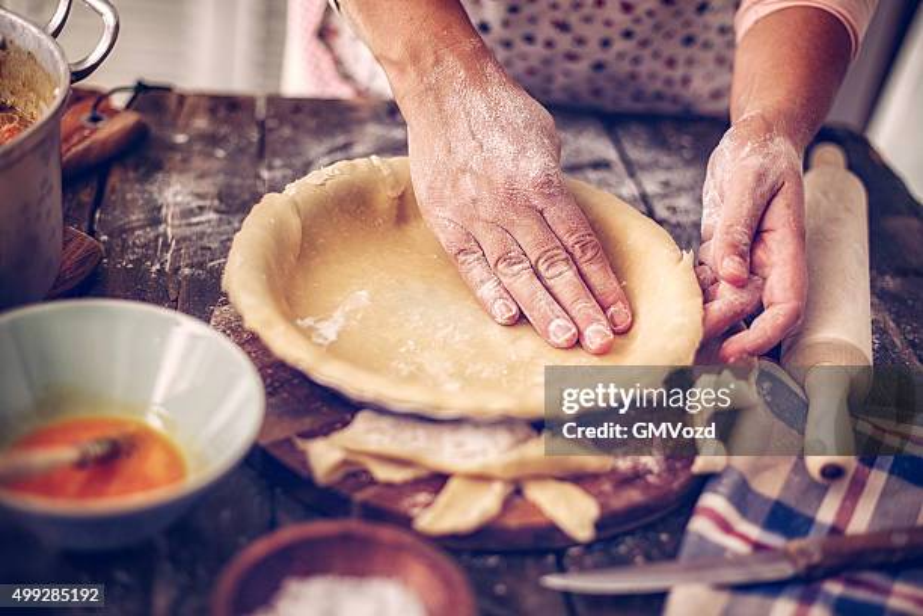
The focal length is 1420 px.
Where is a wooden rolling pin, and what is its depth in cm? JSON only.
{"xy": [833, 313], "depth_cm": 89.9}
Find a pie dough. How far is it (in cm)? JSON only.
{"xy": [418, 307], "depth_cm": 90.0}
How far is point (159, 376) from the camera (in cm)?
77.1
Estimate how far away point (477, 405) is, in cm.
78.2
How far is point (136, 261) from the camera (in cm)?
94.1
